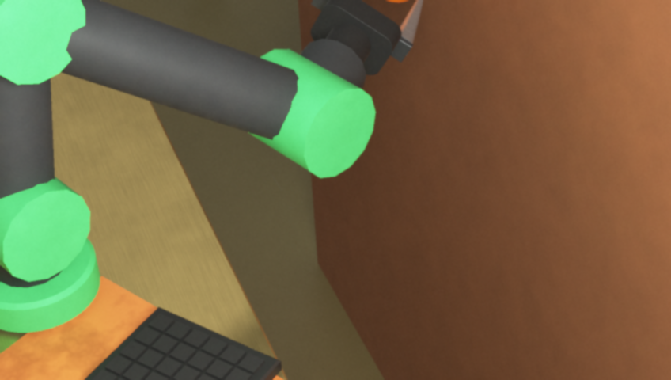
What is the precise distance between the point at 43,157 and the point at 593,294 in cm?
55.4

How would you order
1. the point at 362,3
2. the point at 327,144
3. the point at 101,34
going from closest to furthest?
the point at 101,34 < the point at 327,144 < the point at 362,3

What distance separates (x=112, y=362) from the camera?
3.515 feet

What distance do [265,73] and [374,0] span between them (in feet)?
1.931

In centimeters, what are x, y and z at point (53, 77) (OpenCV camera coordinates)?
(-31.5, -12.5, 144.1)

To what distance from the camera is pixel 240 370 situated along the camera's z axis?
105.8 centimetres

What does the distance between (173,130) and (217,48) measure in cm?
163.3

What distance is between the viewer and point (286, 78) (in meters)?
1.116

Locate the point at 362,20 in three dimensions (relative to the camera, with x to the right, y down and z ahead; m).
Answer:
(0.026, -0.161, 1.222)

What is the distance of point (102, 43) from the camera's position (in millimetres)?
1020

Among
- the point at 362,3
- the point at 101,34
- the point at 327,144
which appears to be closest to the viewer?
the point at 101,34

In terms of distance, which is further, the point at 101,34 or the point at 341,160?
the point at 341,160

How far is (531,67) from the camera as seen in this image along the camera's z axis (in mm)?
1270

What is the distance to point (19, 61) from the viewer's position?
0.983 metres

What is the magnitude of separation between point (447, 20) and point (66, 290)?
22.02 inches

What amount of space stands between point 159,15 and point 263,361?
2.104 m

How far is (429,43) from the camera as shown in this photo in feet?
4.984

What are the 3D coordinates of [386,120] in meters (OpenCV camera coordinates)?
(0.069, -0.094, 1.750)

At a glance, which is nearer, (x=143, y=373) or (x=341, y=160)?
(x=143, y=373)

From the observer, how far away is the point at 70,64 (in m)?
1.021

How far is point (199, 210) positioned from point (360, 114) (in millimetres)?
207

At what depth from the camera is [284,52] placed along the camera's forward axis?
3.816 feet

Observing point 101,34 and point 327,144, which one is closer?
point 101,34
